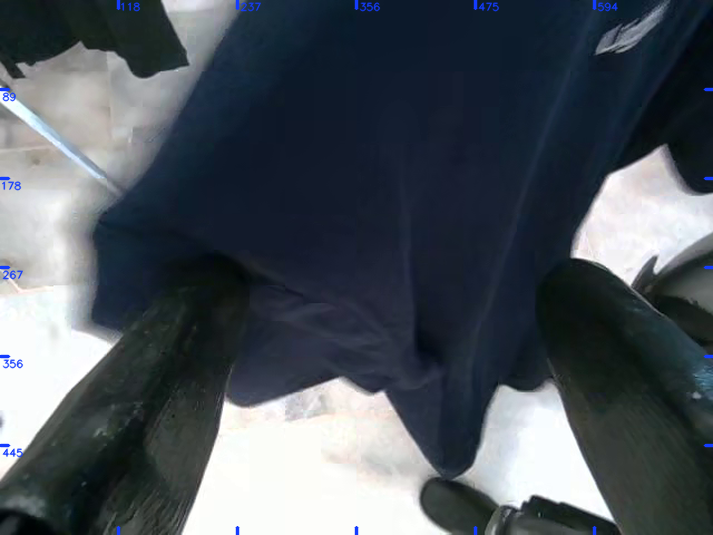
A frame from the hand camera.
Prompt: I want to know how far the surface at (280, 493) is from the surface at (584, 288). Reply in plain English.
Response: The surface at (280, 493) and the surface at (584, 288) are 70.8cm apart.

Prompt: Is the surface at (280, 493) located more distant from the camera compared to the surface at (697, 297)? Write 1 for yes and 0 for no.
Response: 1

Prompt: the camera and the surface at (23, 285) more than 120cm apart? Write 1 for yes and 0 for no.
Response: 0

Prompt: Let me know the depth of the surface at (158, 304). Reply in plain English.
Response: Measured from the camera, the surface at (158, 304) is 7.8cm away.

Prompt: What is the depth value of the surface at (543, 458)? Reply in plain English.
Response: Looking through the camera, the surface at (543, 458) is about 68.5cm away.

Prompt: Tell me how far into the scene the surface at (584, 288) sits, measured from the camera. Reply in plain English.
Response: From the viewpoint of this photo, the surface at (584, 288) is 8.7cm away.

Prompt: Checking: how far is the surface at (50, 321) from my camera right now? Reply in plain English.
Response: The estimated depth of the surface at (50, 321) from the camera is 81.1cm.

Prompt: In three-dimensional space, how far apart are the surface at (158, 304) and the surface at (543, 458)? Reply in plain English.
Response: The surface at (543, 458) lies at a distance from the surface at (158, 304) of about 74.6cm.

